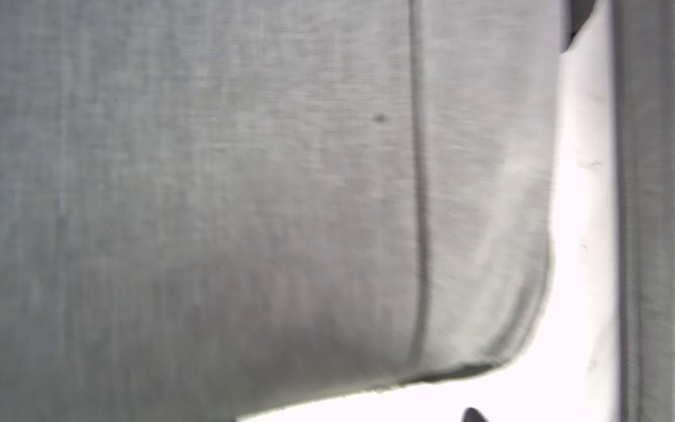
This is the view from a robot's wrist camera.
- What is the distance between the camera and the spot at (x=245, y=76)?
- 7.7 centimeters.
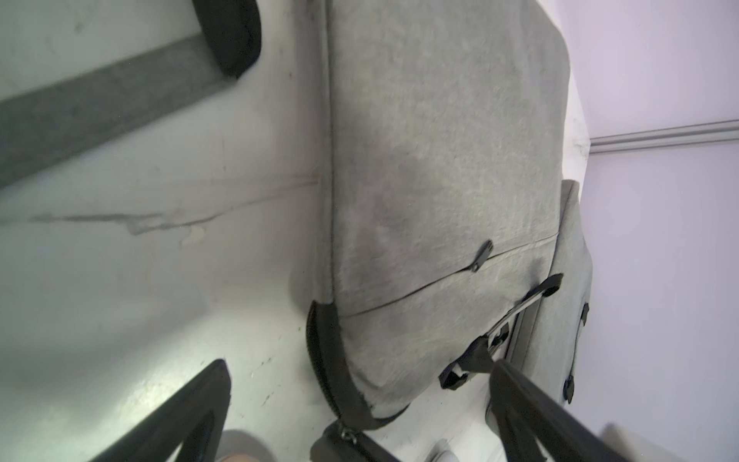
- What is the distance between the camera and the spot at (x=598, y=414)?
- 51.8 centimeters.
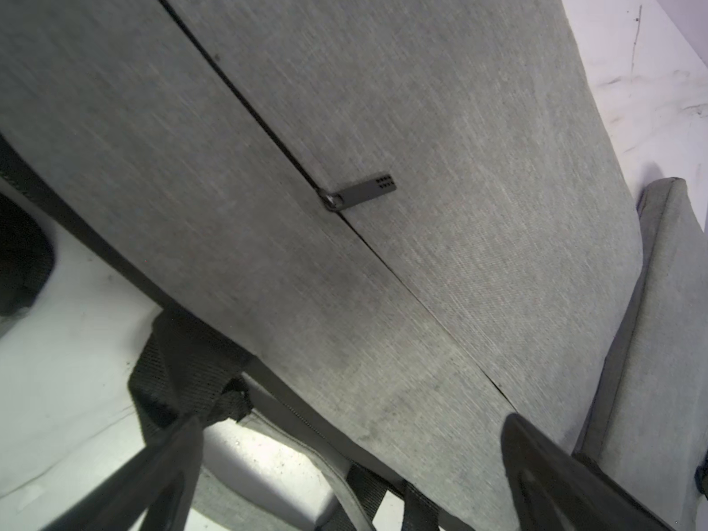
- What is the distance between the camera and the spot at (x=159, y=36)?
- 9.9 centimeters.
